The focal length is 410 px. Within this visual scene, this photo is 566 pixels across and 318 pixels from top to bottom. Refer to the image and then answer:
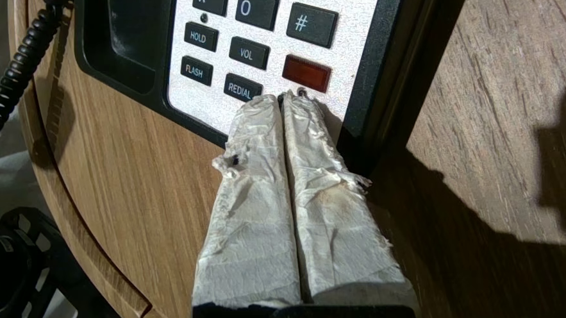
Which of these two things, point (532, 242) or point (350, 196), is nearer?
point (350, 196)

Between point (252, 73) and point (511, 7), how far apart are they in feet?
0.255

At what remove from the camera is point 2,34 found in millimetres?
418

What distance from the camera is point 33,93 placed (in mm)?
275

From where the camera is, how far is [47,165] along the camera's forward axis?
274 millimetres

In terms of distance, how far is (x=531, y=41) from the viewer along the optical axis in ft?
0.394

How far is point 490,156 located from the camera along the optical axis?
13.0 centimetres

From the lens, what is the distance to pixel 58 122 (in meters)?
0.263

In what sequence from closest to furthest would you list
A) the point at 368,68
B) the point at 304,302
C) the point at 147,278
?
1. the point at 304,302
2. the point at 368,68
3. the point at 147,278

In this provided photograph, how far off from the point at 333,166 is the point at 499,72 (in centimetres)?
6.5

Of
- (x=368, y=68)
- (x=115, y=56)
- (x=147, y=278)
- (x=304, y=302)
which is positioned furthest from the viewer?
(x=147, y=278)

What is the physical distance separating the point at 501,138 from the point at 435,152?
0.063 ft

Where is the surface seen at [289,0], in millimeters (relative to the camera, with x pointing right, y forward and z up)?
(2, 118, 46)

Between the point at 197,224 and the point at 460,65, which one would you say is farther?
the point at 197,224

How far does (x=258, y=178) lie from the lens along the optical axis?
0.301 ft

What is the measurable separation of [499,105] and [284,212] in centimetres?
8.0

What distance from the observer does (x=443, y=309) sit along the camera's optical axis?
0.147 m

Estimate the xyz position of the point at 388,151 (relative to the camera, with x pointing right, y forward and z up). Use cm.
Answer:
(3.6, 14.7, 0.3)

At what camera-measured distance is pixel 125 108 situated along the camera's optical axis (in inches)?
8.67

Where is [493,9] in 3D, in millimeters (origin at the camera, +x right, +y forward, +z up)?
(61, 124, 44)

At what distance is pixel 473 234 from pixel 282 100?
0.243 feet

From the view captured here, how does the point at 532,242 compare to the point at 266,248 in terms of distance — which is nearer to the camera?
the point at 266,248

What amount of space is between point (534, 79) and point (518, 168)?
2.6 centimetres
